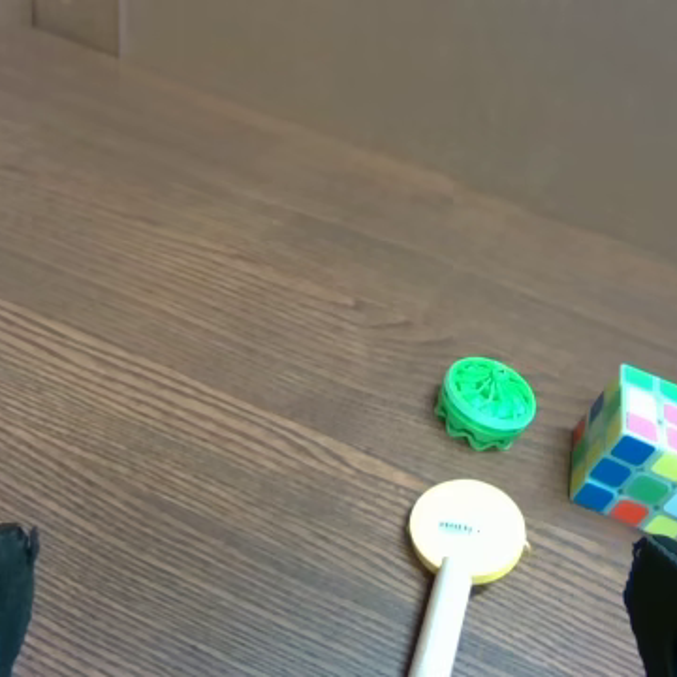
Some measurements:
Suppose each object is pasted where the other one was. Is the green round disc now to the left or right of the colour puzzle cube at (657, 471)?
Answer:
Right.
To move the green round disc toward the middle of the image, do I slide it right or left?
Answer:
Left.
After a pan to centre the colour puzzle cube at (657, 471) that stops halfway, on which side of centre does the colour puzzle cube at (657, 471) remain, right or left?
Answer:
Right.
